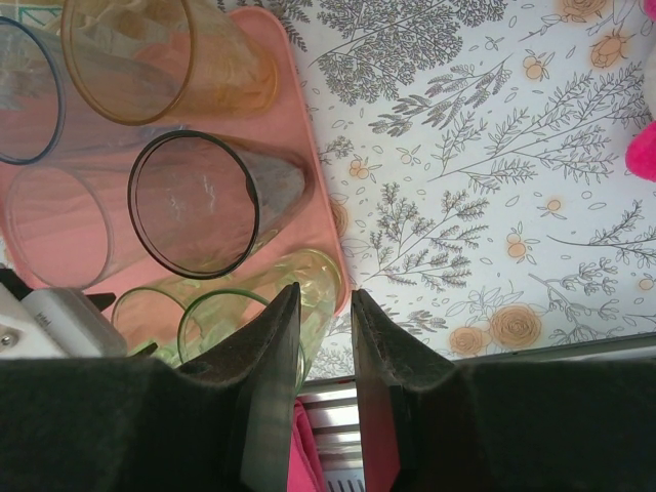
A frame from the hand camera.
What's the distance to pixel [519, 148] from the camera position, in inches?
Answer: It's 11.7 in away.
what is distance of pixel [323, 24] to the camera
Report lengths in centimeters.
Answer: About 31.4 cm from the camera.
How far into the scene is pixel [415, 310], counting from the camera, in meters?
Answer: 0.351 m.
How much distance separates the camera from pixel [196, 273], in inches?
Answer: Depth: 9.1 in.
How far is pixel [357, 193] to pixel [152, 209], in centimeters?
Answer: About 16.6 cm apart.
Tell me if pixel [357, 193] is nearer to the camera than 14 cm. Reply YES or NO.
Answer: NO
